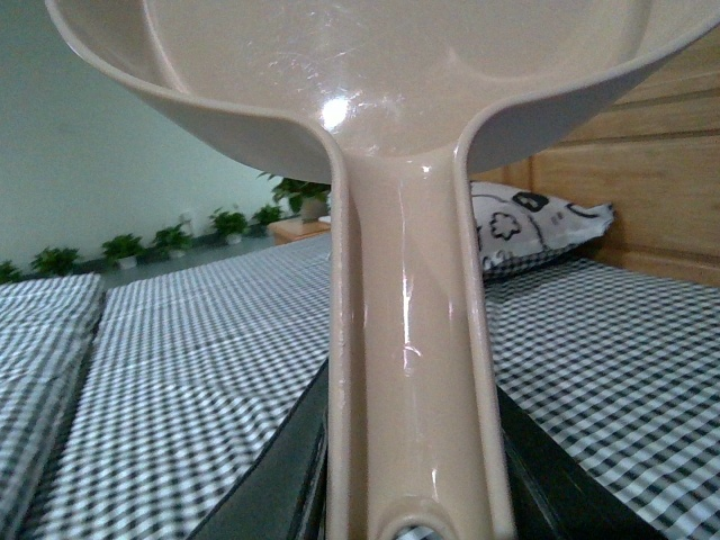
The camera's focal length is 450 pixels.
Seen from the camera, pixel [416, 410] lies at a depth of 0.081 metres.
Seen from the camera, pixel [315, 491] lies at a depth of 0.068 metres.
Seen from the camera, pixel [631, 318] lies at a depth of 0.704 metres.
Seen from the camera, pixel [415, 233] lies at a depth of 0.098 metres.
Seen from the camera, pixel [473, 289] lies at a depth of 0.082 metres.
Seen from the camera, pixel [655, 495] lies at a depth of 0.388 metres.
